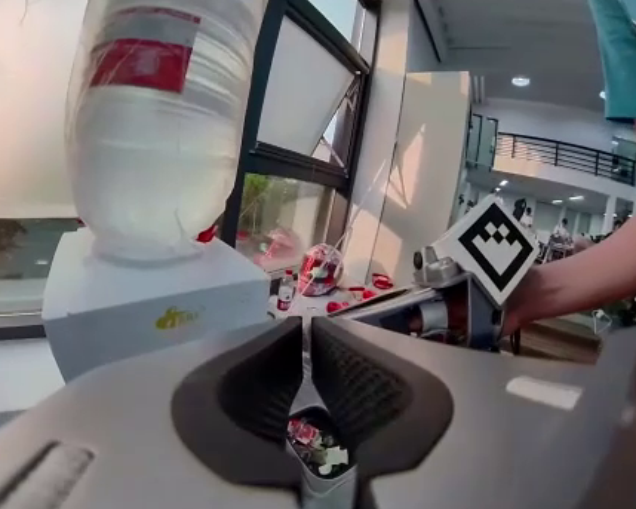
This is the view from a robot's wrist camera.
distance from camera to point 495,229? Its depth is about 0.150 meters.
the depth at point 303,39? It's roughly 0.830 meters from the lens.
Is point 334,117 further away from the camera than point 485,346? Yes or no? yes
I'm wondering how far point 334,117 is from point 229,39. 1.376 meters
